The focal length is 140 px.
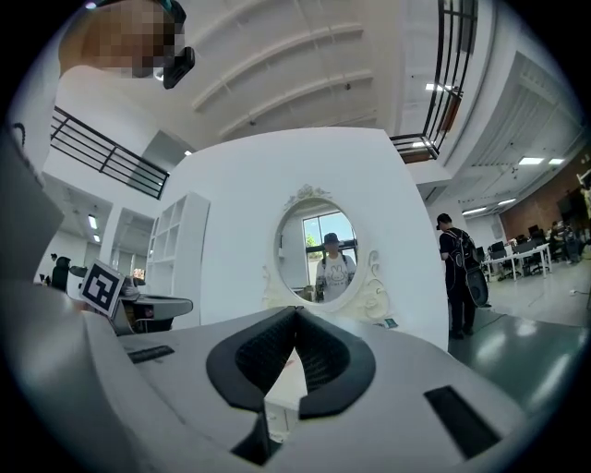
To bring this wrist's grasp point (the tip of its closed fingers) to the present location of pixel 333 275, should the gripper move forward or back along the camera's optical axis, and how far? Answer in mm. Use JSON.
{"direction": "forward", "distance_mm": 570}

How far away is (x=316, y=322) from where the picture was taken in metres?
0.08

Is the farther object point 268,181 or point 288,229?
point 268,181

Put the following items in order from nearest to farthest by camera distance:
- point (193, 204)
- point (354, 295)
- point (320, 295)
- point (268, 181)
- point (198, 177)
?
point (354, 295) < point (320, 295) < point (268, 181) < point (193, 204) < point (198, 177)

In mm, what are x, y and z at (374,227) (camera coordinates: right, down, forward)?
(406, -44, 659)

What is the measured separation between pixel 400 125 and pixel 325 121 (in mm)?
2429

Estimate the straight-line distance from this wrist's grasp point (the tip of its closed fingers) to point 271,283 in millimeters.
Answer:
685

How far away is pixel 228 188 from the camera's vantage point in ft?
3.96

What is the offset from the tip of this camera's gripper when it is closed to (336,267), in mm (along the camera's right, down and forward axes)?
(216, 105, 575)

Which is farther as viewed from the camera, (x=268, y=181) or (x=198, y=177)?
(x=198, y=177)

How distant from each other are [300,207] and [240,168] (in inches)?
32.72

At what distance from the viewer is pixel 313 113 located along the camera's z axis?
12.188 feet

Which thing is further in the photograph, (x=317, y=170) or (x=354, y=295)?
(x=317, y=170)

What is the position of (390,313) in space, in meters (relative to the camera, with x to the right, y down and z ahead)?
(0.409, 0.334, 0.488)

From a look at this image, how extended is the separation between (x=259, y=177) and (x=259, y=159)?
9.12 inches

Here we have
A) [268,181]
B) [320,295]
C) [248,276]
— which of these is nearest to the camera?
[320,295]

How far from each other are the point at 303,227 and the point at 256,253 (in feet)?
1.13

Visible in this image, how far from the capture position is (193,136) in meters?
3.47

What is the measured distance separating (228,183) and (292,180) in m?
0.71

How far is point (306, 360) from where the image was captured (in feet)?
0.27

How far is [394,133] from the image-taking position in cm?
314.3

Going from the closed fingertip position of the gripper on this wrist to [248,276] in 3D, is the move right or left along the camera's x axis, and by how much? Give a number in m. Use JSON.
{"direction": "left", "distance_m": 0.290}

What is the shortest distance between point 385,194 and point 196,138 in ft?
18.94

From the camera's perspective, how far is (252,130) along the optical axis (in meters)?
4.18

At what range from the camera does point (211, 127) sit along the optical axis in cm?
384.0

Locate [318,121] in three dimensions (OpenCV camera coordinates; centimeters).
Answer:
(79.0, -396.9, 399.1)

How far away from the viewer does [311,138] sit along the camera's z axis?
987 mm
